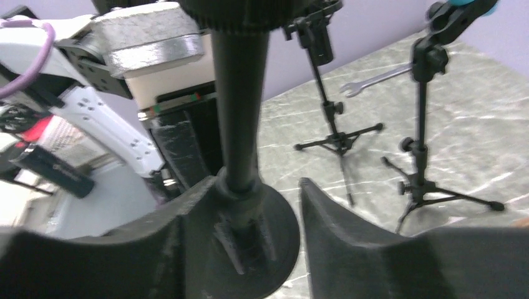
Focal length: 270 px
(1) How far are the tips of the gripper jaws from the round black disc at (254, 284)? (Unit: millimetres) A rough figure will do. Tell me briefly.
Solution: 112 millimetres from the fingertips.
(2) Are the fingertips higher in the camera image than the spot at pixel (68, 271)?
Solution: Yes.
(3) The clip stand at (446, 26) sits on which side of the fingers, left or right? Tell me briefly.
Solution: Right, no doubt.
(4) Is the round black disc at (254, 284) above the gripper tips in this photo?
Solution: No.
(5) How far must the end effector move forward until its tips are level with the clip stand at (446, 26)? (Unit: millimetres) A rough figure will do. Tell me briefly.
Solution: It's 143 millimetres.
